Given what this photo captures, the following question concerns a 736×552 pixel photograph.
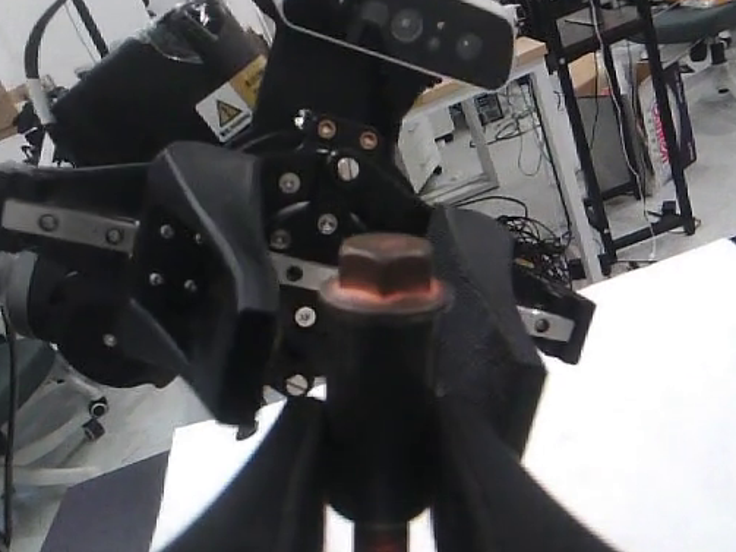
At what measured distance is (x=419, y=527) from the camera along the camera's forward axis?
1.759 feet

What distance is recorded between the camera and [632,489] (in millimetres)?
490

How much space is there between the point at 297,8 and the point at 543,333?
0.384ft

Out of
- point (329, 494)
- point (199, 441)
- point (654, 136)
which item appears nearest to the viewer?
point (329, 494)

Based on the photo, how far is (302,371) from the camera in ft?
0.672

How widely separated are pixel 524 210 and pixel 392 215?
2603 millimetres

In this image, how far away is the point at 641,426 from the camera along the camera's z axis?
0.534 metres

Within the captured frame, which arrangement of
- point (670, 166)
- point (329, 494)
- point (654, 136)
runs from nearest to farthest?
point (329, 494) < point (670, 166) < point (654, 136)

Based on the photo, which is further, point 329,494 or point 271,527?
point 329,494

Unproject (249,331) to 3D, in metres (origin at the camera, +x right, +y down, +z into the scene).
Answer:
(-0.019, 0.009, 0.115)

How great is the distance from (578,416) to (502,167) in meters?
2.710

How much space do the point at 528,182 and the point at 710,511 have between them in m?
2.566

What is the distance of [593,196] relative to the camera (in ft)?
7.055

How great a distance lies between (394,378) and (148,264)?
86mm

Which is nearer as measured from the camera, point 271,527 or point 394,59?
point 271,527

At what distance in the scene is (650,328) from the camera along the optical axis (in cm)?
62.9

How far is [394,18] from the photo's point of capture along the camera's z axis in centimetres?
20.7

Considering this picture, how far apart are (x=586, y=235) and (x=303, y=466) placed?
203.2 cm

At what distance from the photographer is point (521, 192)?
2.864 meters

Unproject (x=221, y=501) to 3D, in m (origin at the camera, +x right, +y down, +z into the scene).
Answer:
(-0.017, 0.026, 0.085)

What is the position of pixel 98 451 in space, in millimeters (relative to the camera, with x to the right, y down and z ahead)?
(-841, 547, 2298)

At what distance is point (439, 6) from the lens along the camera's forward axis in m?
0.207

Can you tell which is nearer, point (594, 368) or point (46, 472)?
point (594, 368)
